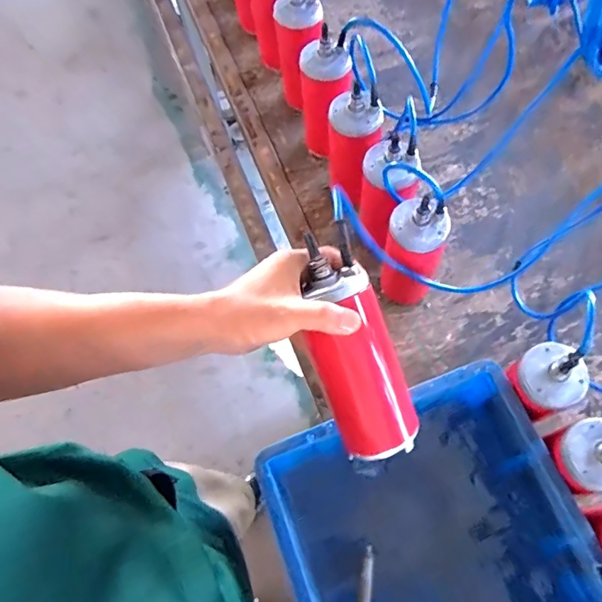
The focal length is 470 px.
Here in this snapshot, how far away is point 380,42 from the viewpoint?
0.954 m

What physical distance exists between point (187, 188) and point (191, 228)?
0.471 feet

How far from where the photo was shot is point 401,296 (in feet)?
2.341

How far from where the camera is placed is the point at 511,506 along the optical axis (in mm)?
517

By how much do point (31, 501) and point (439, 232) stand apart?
478 millimetres

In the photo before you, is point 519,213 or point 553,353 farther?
point 519,213

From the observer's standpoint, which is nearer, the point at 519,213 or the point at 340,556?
the point at 340,556

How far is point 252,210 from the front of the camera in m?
0.815

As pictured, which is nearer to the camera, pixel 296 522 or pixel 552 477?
pixel 552 477

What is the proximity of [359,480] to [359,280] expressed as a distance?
1.030 ft

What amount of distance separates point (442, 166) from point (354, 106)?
0.249 metres

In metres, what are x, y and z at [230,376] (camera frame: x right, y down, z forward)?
(-0.212, 0.236, 1.451)

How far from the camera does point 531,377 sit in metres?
0.484

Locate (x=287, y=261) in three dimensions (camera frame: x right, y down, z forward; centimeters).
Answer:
(-1.0, -3.4, 42.0)

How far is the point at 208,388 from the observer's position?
4.689 ft

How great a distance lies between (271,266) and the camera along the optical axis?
42.4 centimetres

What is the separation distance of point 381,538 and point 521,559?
6.66 inches

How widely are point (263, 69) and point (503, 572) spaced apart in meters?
0.906

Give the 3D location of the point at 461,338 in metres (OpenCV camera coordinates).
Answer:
(0.242, 0.057, 0.680)

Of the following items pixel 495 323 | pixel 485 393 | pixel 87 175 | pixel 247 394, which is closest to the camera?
pixel 485 393

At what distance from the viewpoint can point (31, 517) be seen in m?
0.255

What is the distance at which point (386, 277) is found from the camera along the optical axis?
717 mm

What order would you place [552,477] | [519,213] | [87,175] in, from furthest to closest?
[87,175] → [519,213] → [552,477]
